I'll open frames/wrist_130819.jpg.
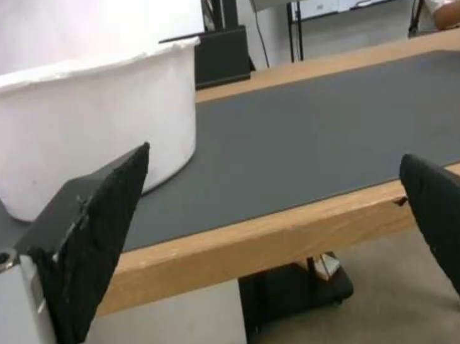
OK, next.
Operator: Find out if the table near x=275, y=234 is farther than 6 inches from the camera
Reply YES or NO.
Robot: YES
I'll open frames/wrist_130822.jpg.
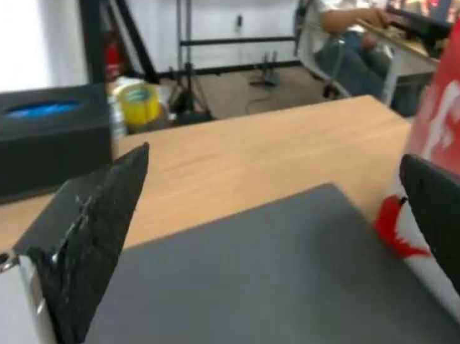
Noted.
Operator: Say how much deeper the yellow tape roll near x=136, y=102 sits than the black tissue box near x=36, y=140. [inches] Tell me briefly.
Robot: Estimated 17.8 inches.
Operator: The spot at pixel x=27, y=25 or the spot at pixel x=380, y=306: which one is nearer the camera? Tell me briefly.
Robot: The spot at pixel x=380, y=306 is nearer the lens.
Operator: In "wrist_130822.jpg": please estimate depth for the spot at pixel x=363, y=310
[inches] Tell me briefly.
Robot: Close to 17.0 inches.
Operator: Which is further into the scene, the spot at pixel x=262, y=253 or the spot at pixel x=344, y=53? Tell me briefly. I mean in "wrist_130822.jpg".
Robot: The spot at pixel x=344, y=53 is farther.
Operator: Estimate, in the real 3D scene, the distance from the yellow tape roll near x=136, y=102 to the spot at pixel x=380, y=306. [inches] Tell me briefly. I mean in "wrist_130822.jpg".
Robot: ~30.2 inches
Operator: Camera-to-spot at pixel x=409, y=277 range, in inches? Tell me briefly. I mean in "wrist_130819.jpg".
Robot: About 48.5 inches.
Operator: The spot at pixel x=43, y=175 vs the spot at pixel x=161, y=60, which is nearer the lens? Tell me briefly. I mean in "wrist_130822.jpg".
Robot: That's the spot at pixel x=43, y=175.
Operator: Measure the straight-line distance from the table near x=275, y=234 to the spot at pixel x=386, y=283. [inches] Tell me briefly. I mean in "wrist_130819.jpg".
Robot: I get 47.7 inches.
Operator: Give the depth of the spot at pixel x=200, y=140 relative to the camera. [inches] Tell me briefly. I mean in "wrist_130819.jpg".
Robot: Looks like 15.7 inches.
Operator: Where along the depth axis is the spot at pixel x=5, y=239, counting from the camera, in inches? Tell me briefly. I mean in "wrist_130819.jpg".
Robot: I'd say 10.8 inches.
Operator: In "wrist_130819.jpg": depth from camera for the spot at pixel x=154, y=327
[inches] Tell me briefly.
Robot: The camera is 40.9 inches from the spot at pixel x=154, y=327.
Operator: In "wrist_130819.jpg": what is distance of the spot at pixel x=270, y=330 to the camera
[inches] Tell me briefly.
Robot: It's 45.7 inches away.
